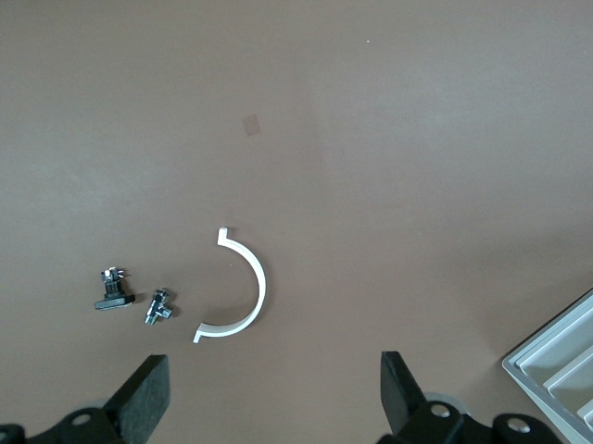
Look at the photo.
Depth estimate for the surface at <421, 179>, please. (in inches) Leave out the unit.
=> 22
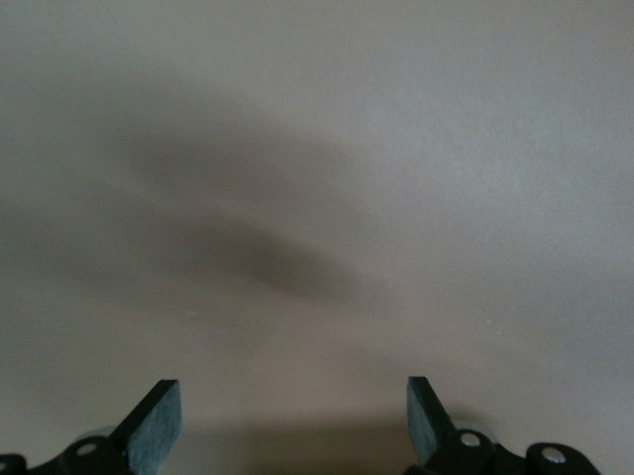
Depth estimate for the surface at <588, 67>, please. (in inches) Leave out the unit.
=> 9
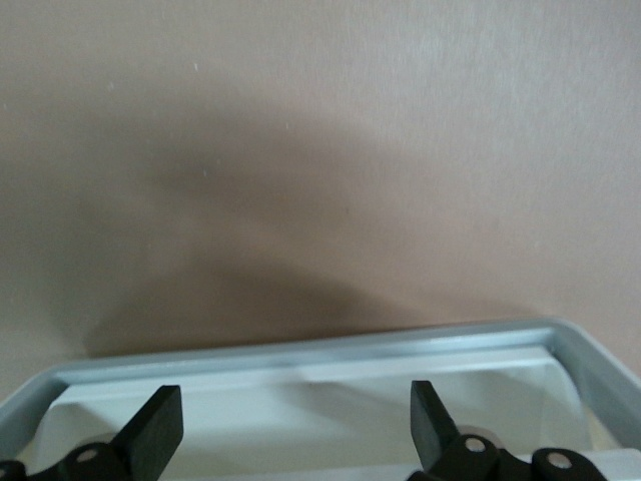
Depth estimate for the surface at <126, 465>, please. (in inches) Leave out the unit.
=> 4
